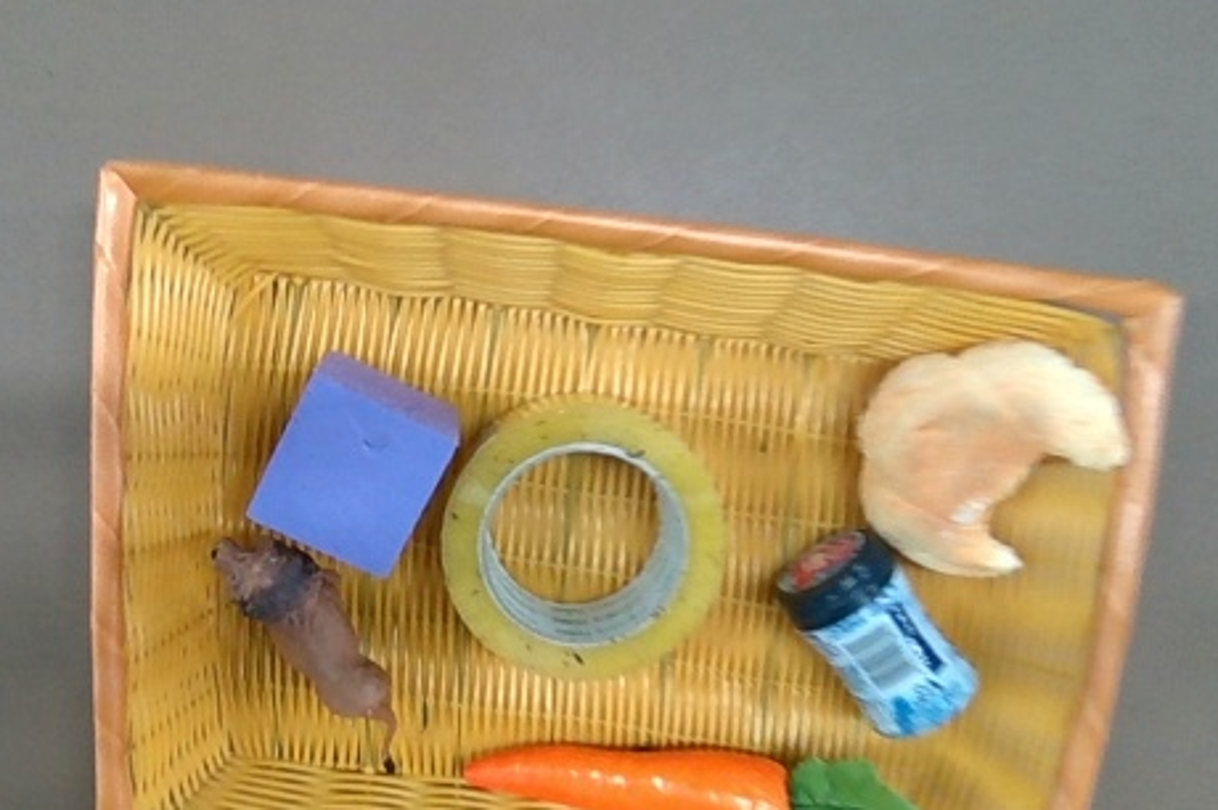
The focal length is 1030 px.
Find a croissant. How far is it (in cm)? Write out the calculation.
Position in the image: (981, 448)
Opposite edges: (885, 537), (1069, 358)
Span in pixels = √((1069 − 885)² + (537 − 358)²) = 257 px
Physical span ≈ 9.5 cm
Distance = focal length × physical span ÷ span in pixels = 1030 × 9.5 ÷ 257 = 38.1 cm
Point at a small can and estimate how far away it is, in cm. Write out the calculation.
Position in the image: (877, 633)
Opposite edges: (816, 546), (942, 726)
Span in pixels = √((942 − 816)² + (726 − 546)²) = 220 px
Physical span ≈ 8.8 cm
Distance = focal length × physical span ÷ span in pixels = 1030 × 8.8 ÷ 220 = 41.2 cm
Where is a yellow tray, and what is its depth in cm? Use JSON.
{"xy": [176, 761], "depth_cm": 43.4}
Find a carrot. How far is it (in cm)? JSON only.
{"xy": [652, 787], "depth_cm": 44.4}
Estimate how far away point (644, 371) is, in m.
0.43
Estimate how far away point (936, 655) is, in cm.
41.2
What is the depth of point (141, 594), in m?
0.40
